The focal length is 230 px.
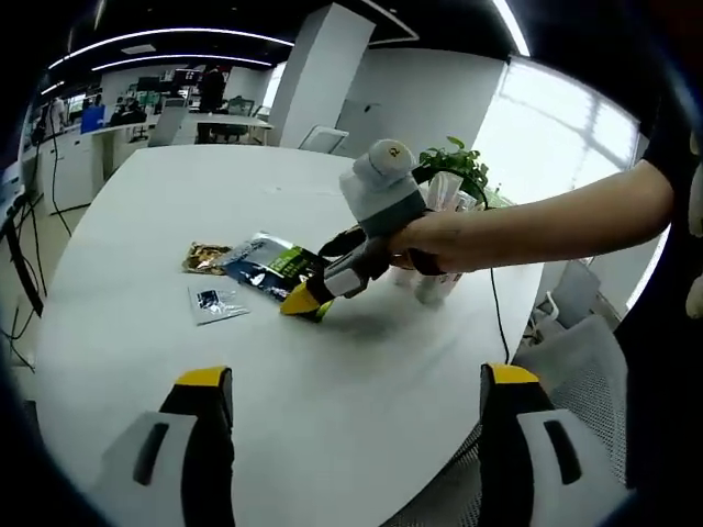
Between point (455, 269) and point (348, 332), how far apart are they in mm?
137

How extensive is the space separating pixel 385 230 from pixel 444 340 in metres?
0.185

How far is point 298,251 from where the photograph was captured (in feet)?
1.133

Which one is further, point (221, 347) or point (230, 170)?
point (230, 170)

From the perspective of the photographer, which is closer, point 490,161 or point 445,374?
point 445,374

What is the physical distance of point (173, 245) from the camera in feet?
0.858

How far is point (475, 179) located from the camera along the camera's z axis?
36.55 inches

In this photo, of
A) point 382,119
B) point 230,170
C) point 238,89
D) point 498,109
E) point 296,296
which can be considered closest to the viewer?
point 296,296

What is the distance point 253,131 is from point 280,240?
12.086 feet

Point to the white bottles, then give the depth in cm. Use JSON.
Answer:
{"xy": [439, 288], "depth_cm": 33.8}

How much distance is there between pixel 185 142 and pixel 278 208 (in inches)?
78.51

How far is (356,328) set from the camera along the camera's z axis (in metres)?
0.267

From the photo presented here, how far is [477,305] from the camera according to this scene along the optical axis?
397mm

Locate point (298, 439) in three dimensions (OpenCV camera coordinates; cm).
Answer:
(-4.7, 14.3, 14.3)

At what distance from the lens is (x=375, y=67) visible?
2.780 m

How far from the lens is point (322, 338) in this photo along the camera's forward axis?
240 mm

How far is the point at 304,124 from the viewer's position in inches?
98.55

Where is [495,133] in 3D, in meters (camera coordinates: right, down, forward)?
(1.560, -1.450, 1.961)

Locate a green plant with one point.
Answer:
[456, 167]
